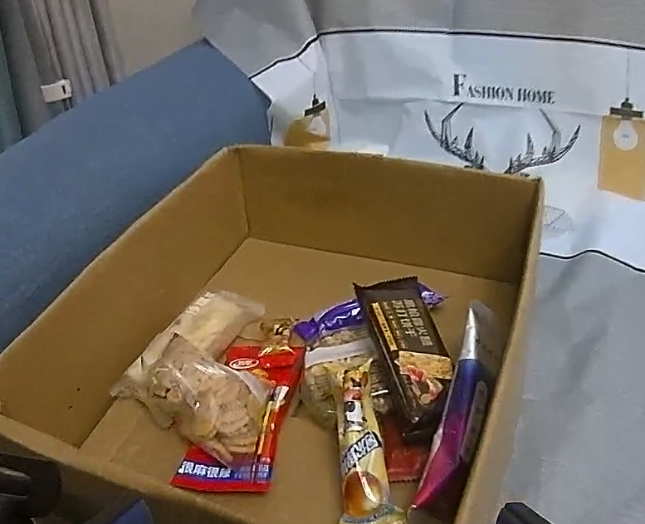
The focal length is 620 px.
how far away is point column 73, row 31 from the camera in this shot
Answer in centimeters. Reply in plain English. The depth of point column 73, row 31 is 101.6 cm.
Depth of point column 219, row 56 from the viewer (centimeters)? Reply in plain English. Point column 219, row 56 appears at a camera distance of 74.1 cm.
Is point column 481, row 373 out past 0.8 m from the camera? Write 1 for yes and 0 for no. 0
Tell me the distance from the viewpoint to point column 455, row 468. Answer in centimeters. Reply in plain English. The distance from the camera to point column 455, row 468 is 32.4 cm.
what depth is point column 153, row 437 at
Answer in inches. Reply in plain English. Seen from the camera, point column 153, row 437 lies at a depth of 15.8 in.
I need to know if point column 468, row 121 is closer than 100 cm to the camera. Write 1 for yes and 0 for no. 1
